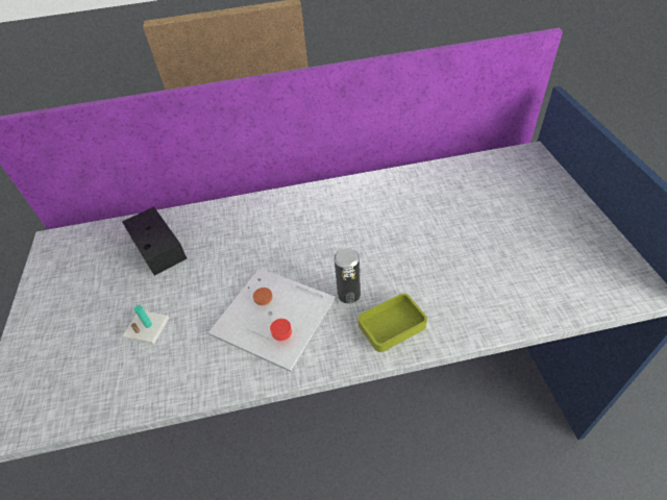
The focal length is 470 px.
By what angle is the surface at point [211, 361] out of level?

0°

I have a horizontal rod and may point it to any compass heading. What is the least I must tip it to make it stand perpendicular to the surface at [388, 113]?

0°

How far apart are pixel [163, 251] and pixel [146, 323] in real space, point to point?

0.187 m

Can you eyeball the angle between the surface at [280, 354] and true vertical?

90°

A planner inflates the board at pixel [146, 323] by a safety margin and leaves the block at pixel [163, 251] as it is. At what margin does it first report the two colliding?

0.108 m

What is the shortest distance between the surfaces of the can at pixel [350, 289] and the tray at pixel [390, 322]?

0.046 m

